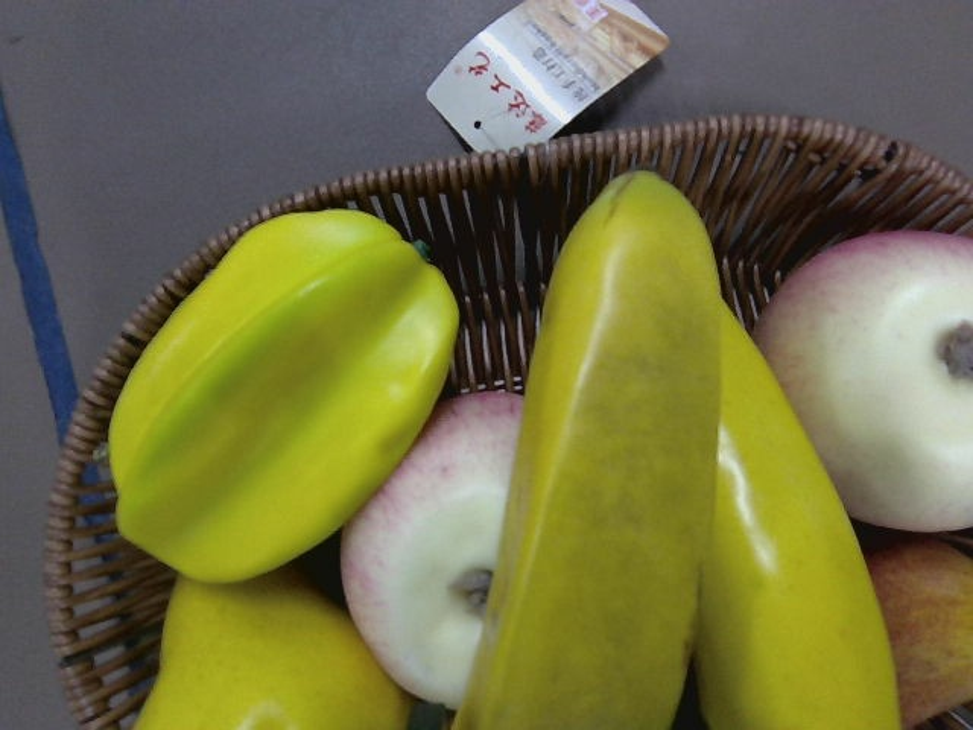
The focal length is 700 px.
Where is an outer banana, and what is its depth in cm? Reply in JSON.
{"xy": [586, 642], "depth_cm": 12.7}
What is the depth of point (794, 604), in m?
0.14
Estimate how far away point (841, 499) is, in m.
0.18
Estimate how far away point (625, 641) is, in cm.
12.9
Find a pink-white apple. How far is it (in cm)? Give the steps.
Location: (420, 546)
Endpoints: (391, 675), (451, 399)
Size in pixels = √((451 - 391)² + (675 - 399)²) = 282 px
Real size ≈ 6.8 cm
Distance from the camera = focal length × real size / size in pixels = 700 × 6.8 / 282 = 16.9 cm
